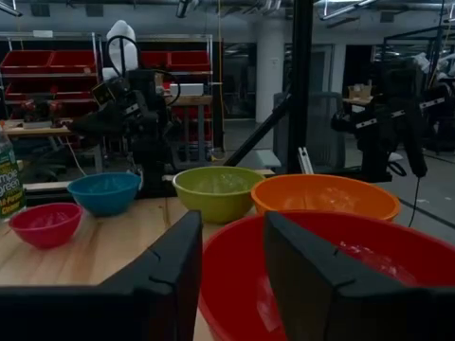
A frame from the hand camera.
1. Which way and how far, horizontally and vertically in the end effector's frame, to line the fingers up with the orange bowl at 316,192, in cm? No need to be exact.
In the gripper frame, pointing the fingers straight at the orange bowl at 316,192 calls for a shift of 17 centimetres to the right and 16 centimetres down.
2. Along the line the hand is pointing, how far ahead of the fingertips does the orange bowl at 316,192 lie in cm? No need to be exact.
Along the gripper's pointing direction, the orange bowl at 316,192 lies ahead of the fingertips by 39 centimetres.
